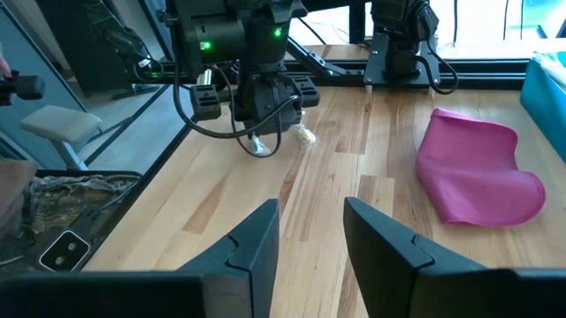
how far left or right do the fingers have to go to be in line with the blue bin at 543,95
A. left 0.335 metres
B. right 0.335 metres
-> B
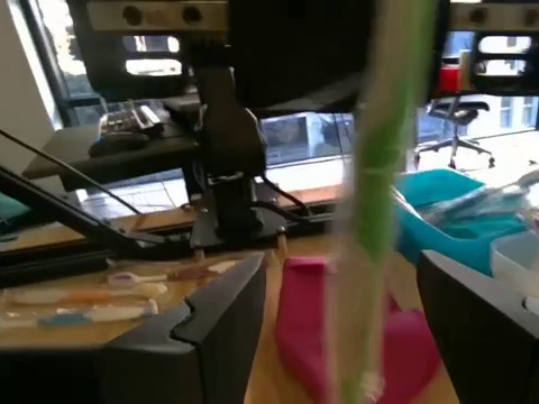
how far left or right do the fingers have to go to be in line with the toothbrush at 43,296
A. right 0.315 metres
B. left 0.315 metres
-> B
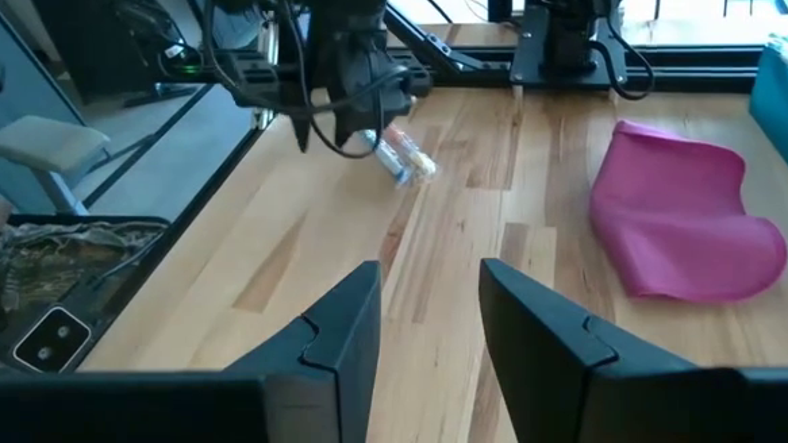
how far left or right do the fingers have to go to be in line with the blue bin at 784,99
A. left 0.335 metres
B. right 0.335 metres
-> B
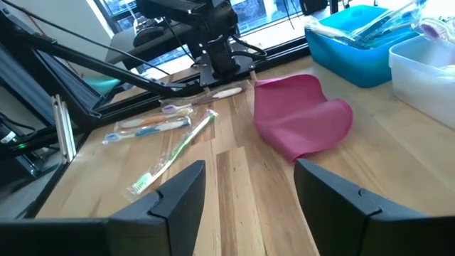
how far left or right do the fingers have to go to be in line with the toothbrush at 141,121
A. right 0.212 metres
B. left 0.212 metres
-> B
